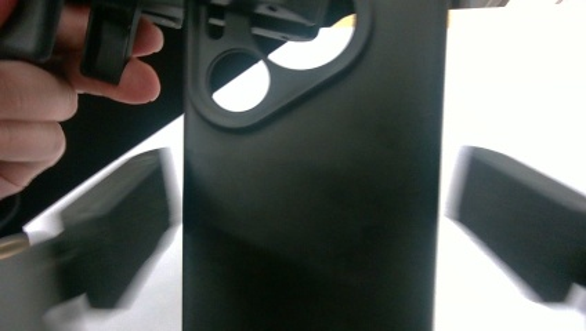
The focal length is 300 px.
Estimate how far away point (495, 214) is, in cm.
7.7
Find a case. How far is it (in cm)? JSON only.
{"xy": [311, 207], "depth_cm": 8.4}
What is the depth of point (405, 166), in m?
0.079
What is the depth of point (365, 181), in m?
0.081
